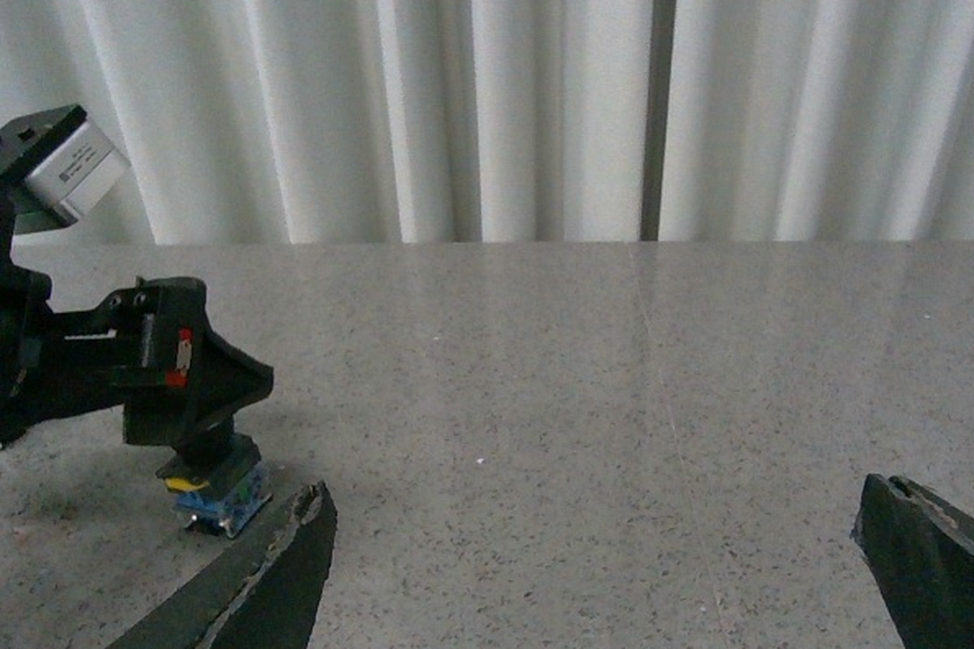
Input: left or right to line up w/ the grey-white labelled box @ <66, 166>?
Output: left
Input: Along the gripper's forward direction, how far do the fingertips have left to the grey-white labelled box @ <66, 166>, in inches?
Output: 6.4 inches
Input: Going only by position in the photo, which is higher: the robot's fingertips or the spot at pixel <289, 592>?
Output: the robot's fingertips
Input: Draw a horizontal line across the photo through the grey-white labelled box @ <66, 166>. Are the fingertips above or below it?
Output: below
